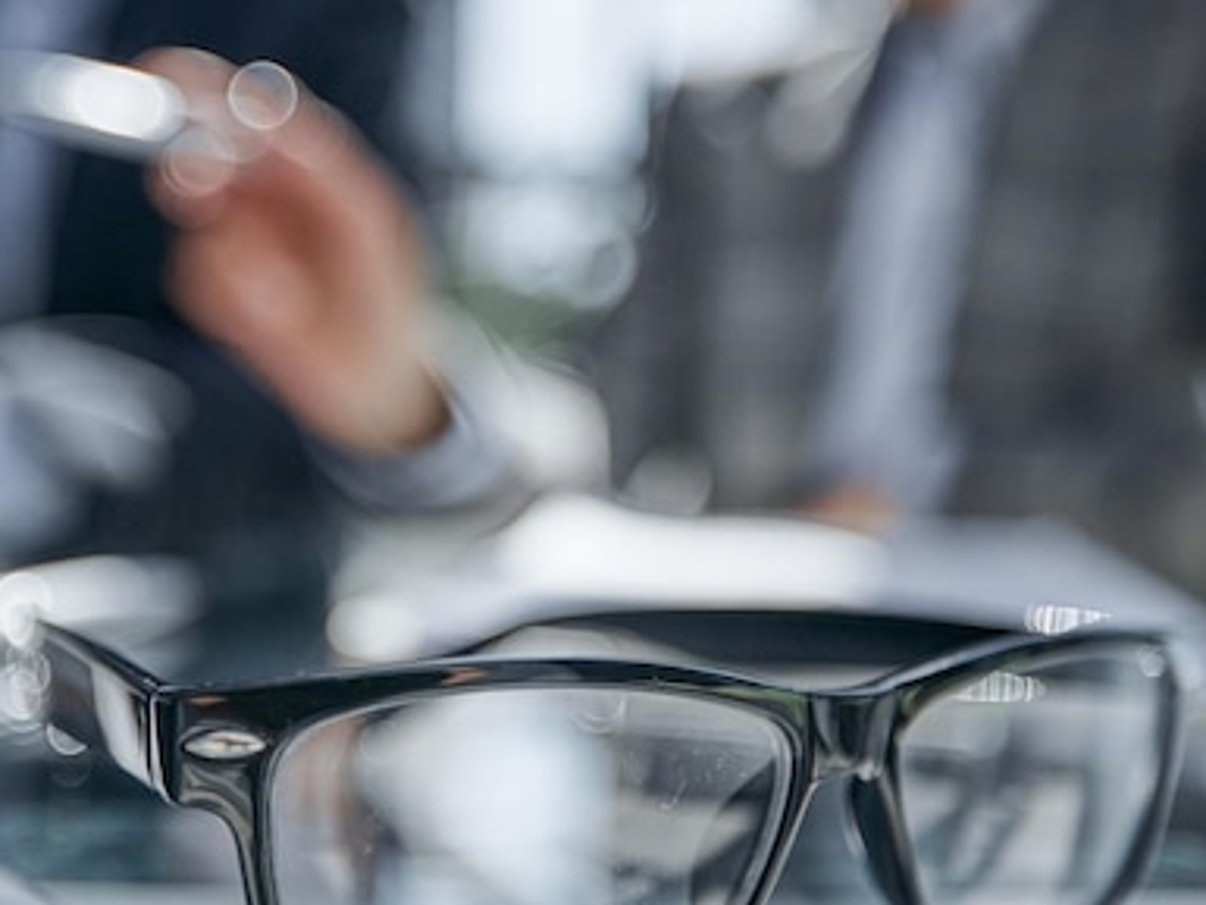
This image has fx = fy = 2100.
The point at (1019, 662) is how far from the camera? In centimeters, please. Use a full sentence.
The point at (1019, 662) sits 27.7 cm from the camera.
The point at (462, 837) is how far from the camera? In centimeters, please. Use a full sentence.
The point at (462, 837) sits 29.7 cm from the camera.
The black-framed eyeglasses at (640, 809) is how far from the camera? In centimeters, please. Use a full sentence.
The black-framed eyeglasses at (640, 809) sits 28.2 cm from the camera.
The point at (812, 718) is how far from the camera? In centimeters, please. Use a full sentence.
The point at (812, 718) sits 25.7 cm from the camera.
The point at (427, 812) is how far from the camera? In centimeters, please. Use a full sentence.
The point at (427, 812) sits 29.7 cm from the camera.
